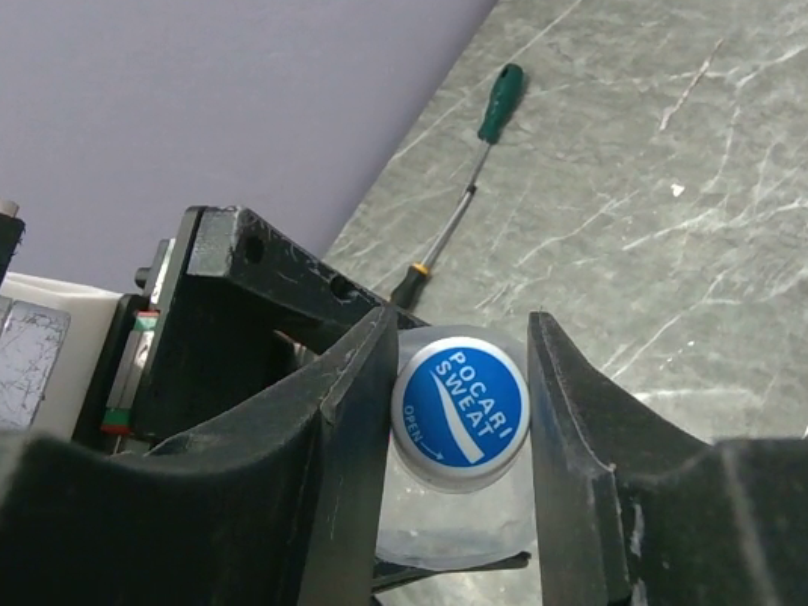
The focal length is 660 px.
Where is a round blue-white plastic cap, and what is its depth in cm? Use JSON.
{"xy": [459, 395], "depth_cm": 13.4}
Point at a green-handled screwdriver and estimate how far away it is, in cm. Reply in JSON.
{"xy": [509, 85], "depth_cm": 68.0}
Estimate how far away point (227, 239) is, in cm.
17.0
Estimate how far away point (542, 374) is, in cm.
10.6
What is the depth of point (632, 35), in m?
0.658
